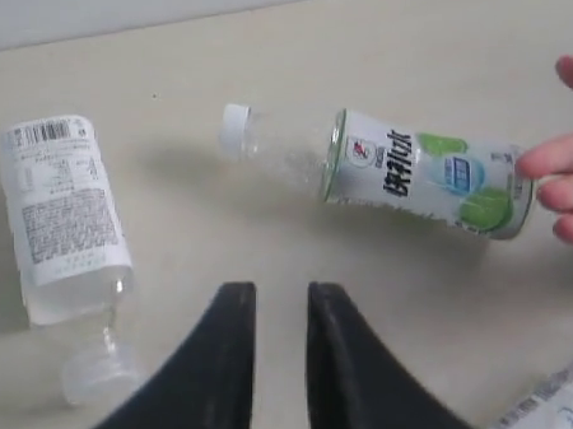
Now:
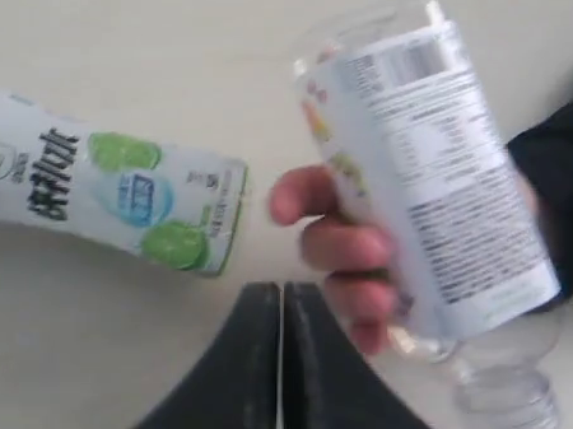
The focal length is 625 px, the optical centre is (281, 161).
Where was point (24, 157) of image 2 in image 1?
[382, 149]
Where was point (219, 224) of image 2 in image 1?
[520, 188]
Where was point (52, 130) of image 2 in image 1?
[392, 131]
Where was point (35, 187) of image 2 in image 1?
[389, 171]
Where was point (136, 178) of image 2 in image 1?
[455, 160]
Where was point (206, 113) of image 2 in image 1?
[459, 126]
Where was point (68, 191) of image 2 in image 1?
[410, 172]
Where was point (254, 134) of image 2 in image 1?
[497, 139]
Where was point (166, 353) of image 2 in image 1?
[478, 296]
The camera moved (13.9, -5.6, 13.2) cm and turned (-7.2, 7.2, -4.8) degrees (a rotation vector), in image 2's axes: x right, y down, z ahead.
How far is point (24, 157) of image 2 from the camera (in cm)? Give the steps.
Same point in image 1: (382, 149)
Lens distortion: small
With the camera's turn undone = (382, 149) rotated by (7.2, -7.2, 4.8) degrees = (307, 76)
Parallax in x = 307 - 24 = 283 px
Pixels from centre = 307 - 281 = 26 px
Depth = (focal length * move right - pixels from centre * move ahead) / parallax = (625 * 13.9 - 26 * 13.2) / 283 = (8687.5 - 343.2) / 283 = 8344.3 / 283 = 29.5 cm
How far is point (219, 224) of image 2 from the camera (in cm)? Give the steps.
Same point in image 1: (520, 188)
Lens distortion: small
With the camera's turn undone = (520, 188) rotated by (7.2, -7.2, 4.8) degrees = (434, 126)
Parallax in x = 434 - 219 = 215 px
Pixels from centre = 434 - 281 = 153 px
Depth = (focal length * move right - pixels from centre * move ahead) / parallax = (625 * 13.9 - 153 * 13.2) / 215 = (8687.5 - 2019.6) / 215 = 6667.9 / 215 = 31.0 cm
